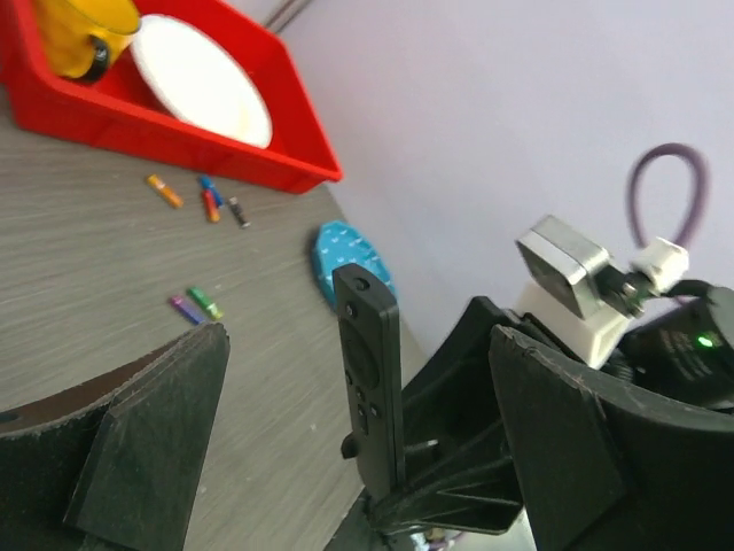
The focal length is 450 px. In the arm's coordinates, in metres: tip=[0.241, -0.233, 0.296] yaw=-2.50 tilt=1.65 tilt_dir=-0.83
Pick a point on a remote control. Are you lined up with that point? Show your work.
Remote control: at (365, 301)
Where the gripper would land, going straight down: (12, 531)
Gap right in the picture: about 0.008 m
Gap up in the picture: about 0.022 m
Picture right, in the arm's axes = (cos(yaw), sin(yaw)) = (cos(-2.50), sin(-2.50)) = (-0.801, -0.598)
Picture up, in the arm's axes = (-sin(yaw), cos(yaw)) = (0.598, -0.801)
Move = gap right * picture right + gap up * picture up = 0.008 * (-0.801, -0.598) + 0.022 * (0.598, -0.801) = (0.007, -0.022) m
New position = tip + move = (0.241, -0.233) + (0.007, -0.022) = (0.248, -0.255) m
Distance to move = sqrt(0.007^2 + (-0.022)^2) = 0.023 m
Lined up (within 0.02 m)? 0.023 >= 0.02, so no
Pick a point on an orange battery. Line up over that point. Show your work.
Orange battery: at (172, 198)
Where the gripper would land, going straight down: (12, 531)
Gap right in the picture: about -0.019 m (measured in the arm's xy plane; from this camera angle, the point appears right of the landing spot)
Gap up in the picture: about 0.329 m
Picture right, in the arm's axes = (cos(yaw), sin(yaw)) = (cos(-2.50), sin(-2.50)) = (-0.801, -0.598)
Picture up, in the arm's axes = (-sin(yaw), cos(yaw)) = (0.598, -0.801)
Move = gap right * picture right + gap up * picture up = -0.019 * (-0.801, -0.598) + 0.329 * (0.598, -0.801) = (0.212, -0.252) m
New position = tip + move = (0.241, -0.233) + (0.212, -0.252) = (0.453, -0.485) m
Distance to move = sqrt(0.212^2 + (-0.252)^2) = 0.329 m
Lined up before the move (within 0.02 m)? 0.329 >= 0.02, so no
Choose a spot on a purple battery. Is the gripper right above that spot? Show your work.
Purple battery: at (187, 309)
Where the gripper would land, going straight down: (12, 531)
Gap right in the picture: about 0.044 m
Gap up in the picture: about 0.208 m
Picture right, in the arm's axes = (cos(yaw), sin(yaw)) = (cos(-2.50), sin(-2.50)) = (-0.801, -0.598)
Picture up, in the arm's axes = (-sin(yaw), cos(yaw)) = (0.598, -0.801)
Move = gap right * picture right + gap up * picture up = 0.044 * (-0.801, -0.598) + 0.208 * (0.598, -0.801) = (0.089, -0.193) m
New position = tip + move = (0.241, -0.233) + (0.089, -0.193) = (0.330, -0.426) m
Distance to move = sqrt(0.089^2 + (-0.193)^2) = 0.213 m
Lined up (within 0.02 m)? 0.213 >= 0.02, so no
